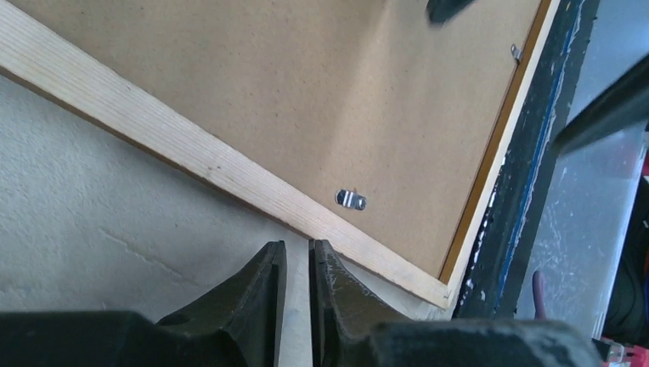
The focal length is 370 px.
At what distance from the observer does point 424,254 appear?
236 mm

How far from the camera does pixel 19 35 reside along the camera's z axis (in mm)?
91

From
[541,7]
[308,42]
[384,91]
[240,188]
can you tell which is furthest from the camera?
[541,7]

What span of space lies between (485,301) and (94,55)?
337mm

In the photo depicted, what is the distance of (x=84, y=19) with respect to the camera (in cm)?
10.6

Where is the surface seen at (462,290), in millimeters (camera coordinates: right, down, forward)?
(114, 89, 302)

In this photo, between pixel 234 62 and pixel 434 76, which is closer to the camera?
pixel 234 62

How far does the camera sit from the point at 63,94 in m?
0.10

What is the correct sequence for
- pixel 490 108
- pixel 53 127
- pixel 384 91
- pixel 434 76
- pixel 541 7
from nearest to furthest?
pixel 53 127
pixel 384 91
pixel 434 76
pixel 490 108
pixel 541 7

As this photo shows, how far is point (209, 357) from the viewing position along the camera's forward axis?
4.6cm

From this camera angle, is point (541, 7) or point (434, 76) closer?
point (434, 76)

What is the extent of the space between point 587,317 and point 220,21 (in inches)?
27.73

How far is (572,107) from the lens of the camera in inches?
15.87

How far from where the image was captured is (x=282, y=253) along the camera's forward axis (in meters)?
0.13

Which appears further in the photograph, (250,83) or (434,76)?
(434,76)

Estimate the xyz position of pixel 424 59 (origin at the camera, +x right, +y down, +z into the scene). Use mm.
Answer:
(57, -72, 211)

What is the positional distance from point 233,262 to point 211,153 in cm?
5.2

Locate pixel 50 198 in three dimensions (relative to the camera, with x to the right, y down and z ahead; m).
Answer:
(-0.085, 0.005, 0.110)

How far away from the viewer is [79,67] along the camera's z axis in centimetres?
10.0

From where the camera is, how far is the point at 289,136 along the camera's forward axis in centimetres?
15.7

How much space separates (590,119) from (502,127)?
0.17 m

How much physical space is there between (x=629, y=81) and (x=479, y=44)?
0.518 feet

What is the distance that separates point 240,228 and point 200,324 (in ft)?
0.30
